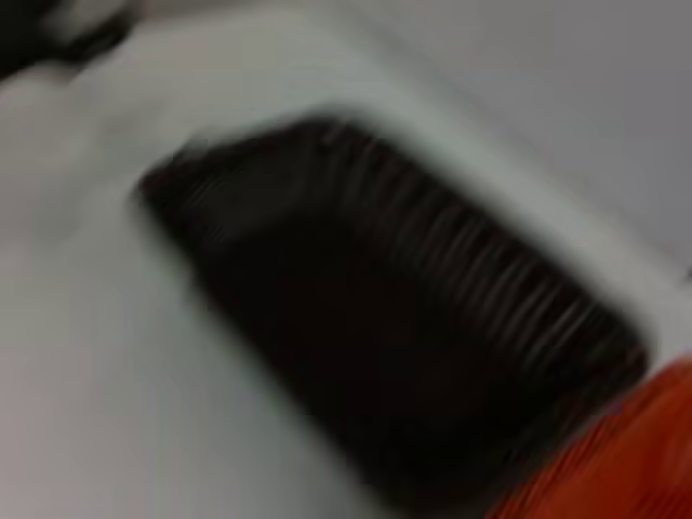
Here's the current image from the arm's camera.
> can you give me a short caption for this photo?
a blurry view of a dark, ribbed tray on a pale surface, with something orange in the corner.
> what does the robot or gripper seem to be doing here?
it's hard to say for sure, but the camera is over a dark open container, so it may be about to put something in or take something out.
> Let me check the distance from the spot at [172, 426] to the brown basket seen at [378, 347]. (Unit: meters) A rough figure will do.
~0.15m
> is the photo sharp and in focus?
no, the whole picture is quite blurry.
